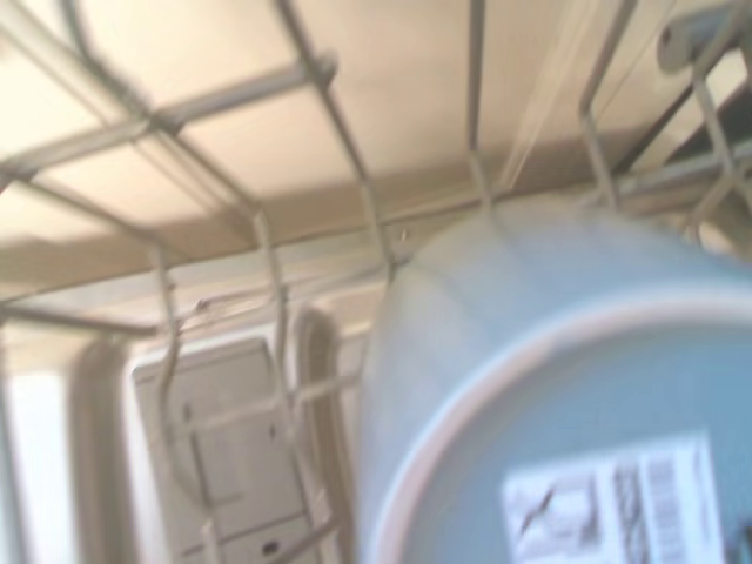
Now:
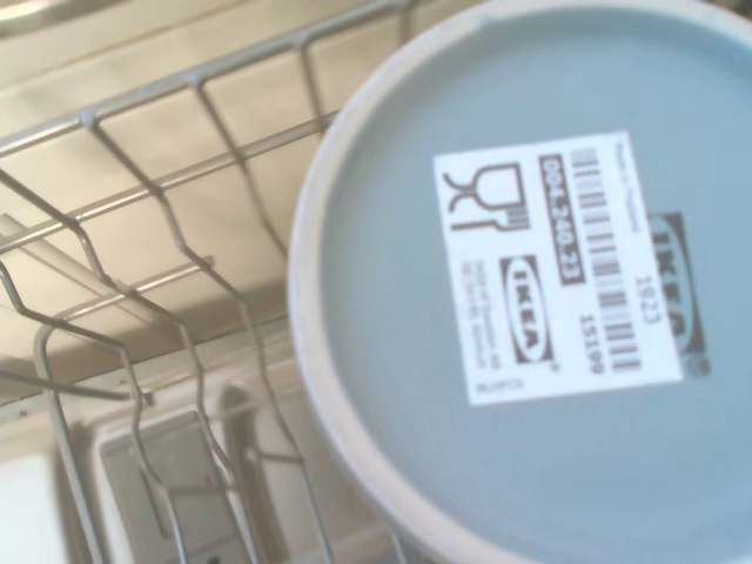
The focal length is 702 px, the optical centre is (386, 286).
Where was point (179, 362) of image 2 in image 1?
[247, 268]
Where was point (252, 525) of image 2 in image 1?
[323, 498]
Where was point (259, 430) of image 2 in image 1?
[341, 372]
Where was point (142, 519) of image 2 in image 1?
[180, 474]
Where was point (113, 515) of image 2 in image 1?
[142, 463]
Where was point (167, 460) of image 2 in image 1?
[220, 398]
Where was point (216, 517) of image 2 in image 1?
[278, 483]
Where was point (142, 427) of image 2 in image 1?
[191, 350]
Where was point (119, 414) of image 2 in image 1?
[161, 329]
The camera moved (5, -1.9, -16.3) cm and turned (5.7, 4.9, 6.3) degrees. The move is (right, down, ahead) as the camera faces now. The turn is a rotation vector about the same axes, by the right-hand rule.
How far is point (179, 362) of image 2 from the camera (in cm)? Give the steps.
Match in image 1: (247, 268)
Lens distortion: small
Corrected for the turn = (247, 268) rotated by (-5.7, -4.9, -6.3) degrees = (186, 357)
Parallax in x = 186 − 179 = 7 px, too small to triangulate
Estimated depth ≈ 59.8 cm
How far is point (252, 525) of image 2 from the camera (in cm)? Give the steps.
Match in image 1: (323, 498)
Lens distortion: small
Corrected for the turn = (323, 498) rotated by (-5.7, -4.9, -6.3) degrees = (287, 589)
Parallax in y = 589 − 525 = 64 px
Pixels from centre = 589 − 286 = 303 px
Depth = (focal length × move down − pixels from centre × move ahead) ÷ parallax = (702 × (-1.9) − 303 × (-16.3)) ÷ 64 = (-1333.8 − (-4938.9)) ÷ 64 = 3605.1 ÷ 64 = 56.3 cm
